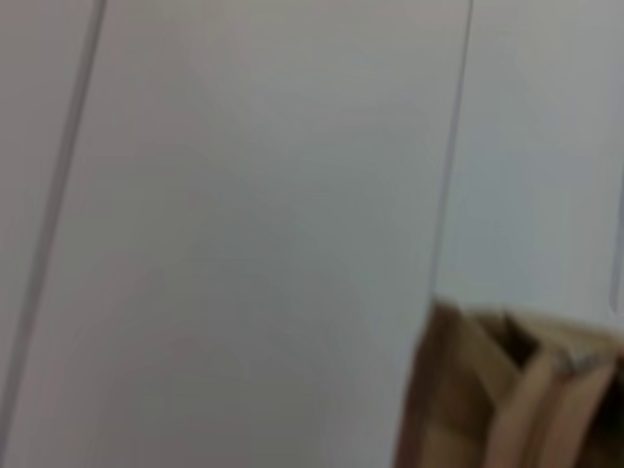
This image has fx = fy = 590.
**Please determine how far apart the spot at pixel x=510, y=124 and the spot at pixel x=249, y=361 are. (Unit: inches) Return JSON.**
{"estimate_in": 18.1}

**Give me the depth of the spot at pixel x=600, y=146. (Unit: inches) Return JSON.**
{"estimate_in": 35.0}

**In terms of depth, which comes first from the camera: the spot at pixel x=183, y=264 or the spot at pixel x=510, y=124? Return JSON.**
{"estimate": "spot at pixel x=183, y=264"}

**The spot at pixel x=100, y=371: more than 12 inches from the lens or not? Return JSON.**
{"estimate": true}

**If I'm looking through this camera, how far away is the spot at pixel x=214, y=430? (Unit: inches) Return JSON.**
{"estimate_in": 18.8}

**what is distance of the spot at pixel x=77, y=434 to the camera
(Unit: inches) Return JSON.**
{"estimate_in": 16.1}

